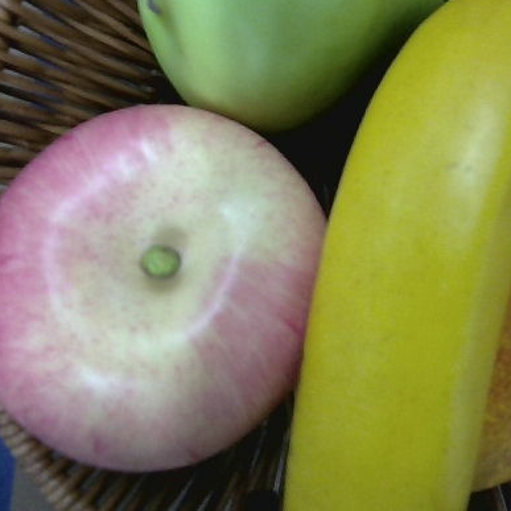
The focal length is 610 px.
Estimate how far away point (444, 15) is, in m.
0.137
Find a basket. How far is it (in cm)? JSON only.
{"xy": [57, 54], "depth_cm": 17.1}
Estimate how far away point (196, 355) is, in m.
0.119
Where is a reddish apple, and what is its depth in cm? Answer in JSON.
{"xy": [143, 272], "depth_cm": 12.0}
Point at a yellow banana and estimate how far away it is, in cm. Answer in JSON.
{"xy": [450, 147], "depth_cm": 11.8}
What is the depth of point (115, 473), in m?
0.165
